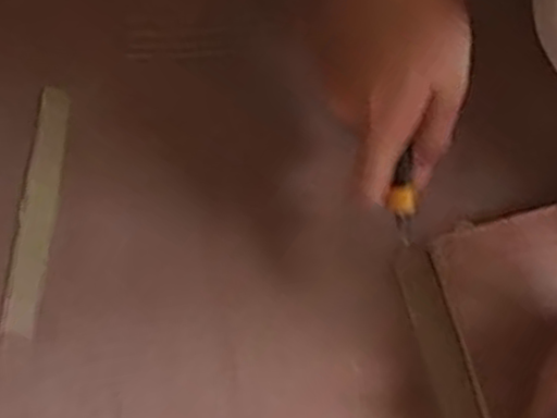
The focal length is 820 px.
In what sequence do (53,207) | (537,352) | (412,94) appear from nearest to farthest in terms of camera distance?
(412,94) → (537,352) → (53,207)

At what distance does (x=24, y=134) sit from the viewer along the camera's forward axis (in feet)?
1.733

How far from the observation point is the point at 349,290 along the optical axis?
48.3 centimetres

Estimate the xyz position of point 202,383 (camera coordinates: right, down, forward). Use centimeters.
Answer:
(-4.2, 10.0, 47.4)

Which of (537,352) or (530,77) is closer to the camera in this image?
(537,352)

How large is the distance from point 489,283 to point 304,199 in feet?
0.395

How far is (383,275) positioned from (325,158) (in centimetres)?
8.0

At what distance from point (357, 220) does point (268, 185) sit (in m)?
0.058

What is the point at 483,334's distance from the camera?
0.462 m

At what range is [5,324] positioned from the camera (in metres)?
0.498

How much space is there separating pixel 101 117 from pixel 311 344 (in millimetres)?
193

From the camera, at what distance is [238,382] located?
474 mm

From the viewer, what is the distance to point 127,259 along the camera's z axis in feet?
1.627

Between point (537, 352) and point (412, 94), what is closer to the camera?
point (412, 94)

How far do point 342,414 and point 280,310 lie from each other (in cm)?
6.9

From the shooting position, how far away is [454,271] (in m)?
0.471

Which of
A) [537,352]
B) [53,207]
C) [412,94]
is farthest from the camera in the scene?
[53,207]

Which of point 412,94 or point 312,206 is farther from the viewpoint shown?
point 312,206

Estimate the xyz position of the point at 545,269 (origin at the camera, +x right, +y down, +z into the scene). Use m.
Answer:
(0.155, 0.035, 0.462)

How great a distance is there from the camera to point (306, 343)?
47.8 cm

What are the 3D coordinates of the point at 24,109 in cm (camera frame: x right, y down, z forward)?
(-15.7, -6.2, 53.3)

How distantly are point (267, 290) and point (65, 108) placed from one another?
0.569ft

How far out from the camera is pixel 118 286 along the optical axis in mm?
493
